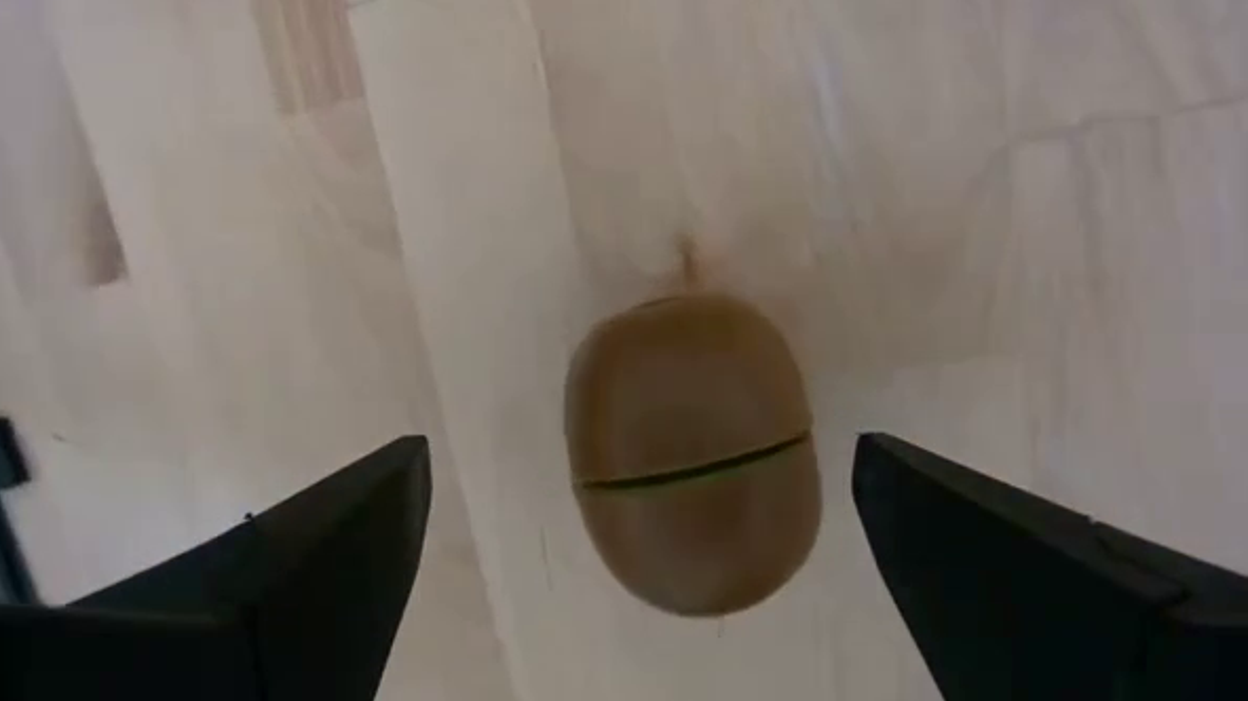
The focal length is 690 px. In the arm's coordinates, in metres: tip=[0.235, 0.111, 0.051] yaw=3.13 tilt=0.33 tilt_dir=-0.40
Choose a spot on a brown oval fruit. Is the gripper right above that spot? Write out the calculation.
Brown oval fruit: pixel (687, 417)
Going straight down, the gripper lands at: (666, 415)
Gap right in the image ≈ 0.003 m
Gap up in the image ≈ 0.000 m
Image right, in the arm's axes = (cos(yaw), sin(yaw)) = (cos(3.13), sin(3.13)) = (-1.000, 0.012)
Image up, in the arm's axes = (-sin(yaw), cos(yaw)) = (-0.012, -1.000)
Move = gap right × image right + gap up × image up = 0.003 × (-1.000, 0.012) + 0.000 × (-0.012, -1.000) = (-0.003, 0.000) m
Target = tip + move = (0.235, 0.111) + (-0.003, 0.000) = (0.232, 0.111) m
Length of the move = √((-0.003)² + 0.000²) = 0.003 m
Lined up (within 0.02 m)? 0.003 < 0.02, so yes
